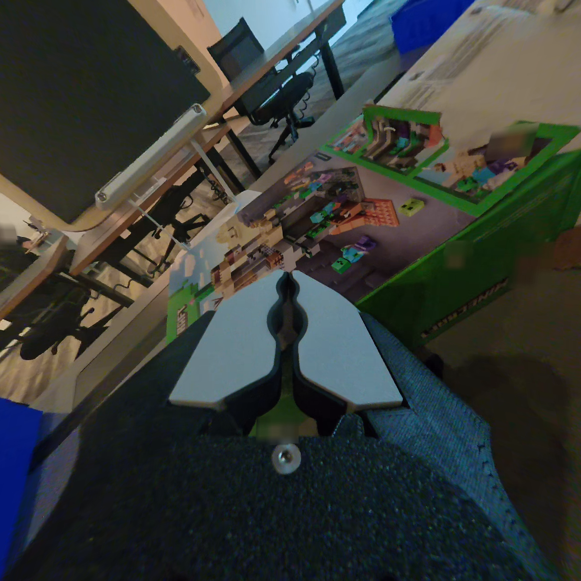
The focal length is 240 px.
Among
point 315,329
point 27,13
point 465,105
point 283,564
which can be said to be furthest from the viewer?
point 27,13

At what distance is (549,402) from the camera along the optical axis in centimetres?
13.4

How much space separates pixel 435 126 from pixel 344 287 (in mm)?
123

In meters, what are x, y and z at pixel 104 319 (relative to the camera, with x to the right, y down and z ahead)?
(-1.603, 0.251, 2.099)

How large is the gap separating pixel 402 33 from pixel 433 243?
677 mm

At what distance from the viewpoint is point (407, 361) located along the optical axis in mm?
76

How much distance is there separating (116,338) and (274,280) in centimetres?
48.8

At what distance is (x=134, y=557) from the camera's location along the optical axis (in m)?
0.037

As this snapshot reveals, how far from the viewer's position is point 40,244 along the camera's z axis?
3.180 meters

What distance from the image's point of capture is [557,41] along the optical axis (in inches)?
5.91

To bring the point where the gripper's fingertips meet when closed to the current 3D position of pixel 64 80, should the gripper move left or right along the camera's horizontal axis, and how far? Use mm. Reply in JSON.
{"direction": "left", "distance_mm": 299}

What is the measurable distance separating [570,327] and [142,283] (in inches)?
81.92

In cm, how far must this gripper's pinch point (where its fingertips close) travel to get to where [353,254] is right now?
4.1

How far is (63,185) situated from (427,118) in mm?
434

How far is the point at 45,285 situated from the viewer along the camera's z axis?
1.414 metres

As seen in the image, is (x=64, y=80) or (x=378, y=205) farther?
(x=64, y=80)

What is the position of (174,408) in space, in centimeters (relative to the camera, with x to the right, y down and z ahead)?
(-2.9, 3.0, 6.2)

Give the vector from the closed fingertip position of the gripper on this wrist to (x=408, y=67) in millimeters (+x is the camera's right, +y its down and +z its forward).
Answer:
(235, -433, 340)

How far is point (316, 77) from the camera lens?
3754 millimetres

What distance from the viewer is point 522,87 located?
5.85 inches

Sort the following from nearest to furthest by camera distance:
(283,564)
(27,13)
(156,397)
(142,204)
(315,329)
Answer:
(283,564), (156,397), (315,329), (27,13), (142,204)

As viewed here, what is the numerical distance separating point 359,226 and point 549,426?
149mm

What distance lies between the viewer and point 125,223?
1352mm

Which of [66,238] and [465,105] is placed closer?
[465,105]

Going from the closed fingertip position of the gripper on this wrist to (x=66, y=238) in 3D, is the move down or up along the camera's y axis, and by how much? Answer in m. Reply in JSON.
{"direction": "up", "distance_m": 0.374}

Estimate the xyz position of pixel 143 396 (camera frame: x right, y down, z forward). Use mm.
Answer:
(-39, 28, 64)

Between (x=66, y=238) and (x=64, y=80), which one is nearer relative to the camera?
(x=64, y=80)
